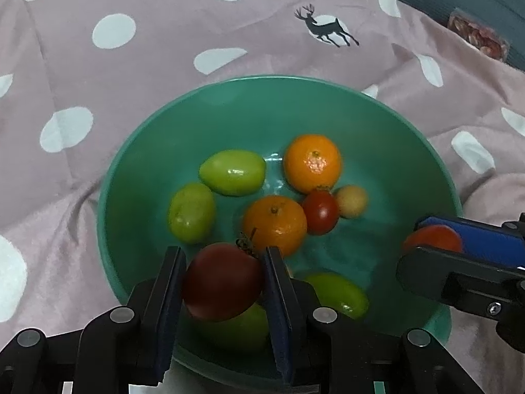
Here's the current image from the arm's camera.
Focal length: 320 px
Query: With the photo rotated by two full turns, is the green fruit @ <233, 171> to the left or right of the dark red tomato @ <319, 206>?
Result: left
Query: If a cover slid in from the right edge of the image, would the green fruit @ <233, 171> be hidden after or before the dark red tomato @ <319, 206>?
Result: after
